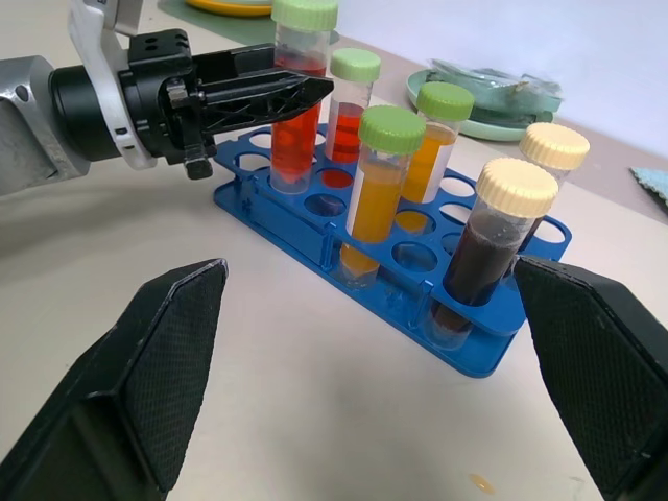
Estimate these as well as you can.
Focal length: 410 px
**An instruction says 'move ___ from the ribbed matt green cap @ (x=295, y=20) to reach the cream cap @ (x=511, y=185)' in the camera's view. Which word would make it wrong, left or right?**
left

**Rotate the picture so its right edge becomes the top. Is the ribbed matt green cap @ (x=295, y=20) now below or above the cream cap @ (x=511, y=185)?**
below

